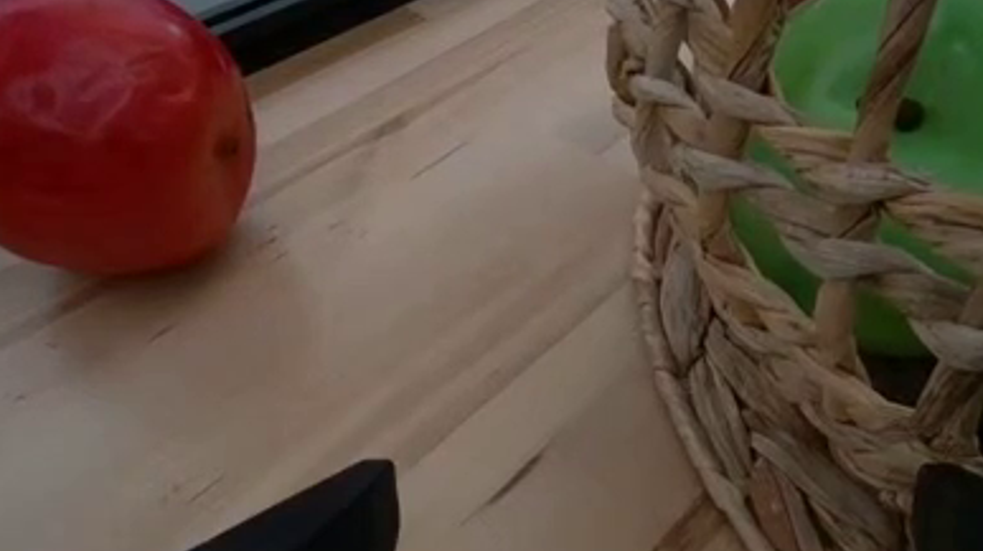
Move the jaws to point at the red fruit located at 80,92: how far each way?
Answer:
Left 5.2 inches / up 2.0 inches.
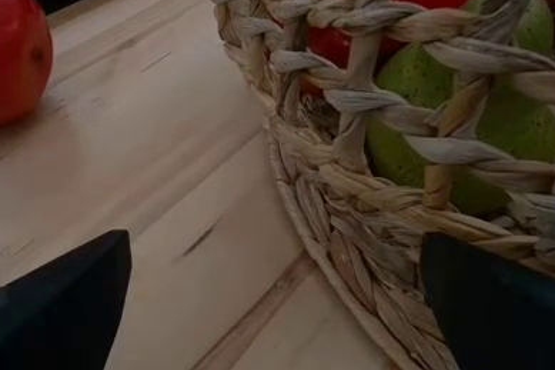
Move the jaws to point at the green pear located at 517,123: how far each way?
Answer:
Right 3.0 inches / up 0.8 inches.
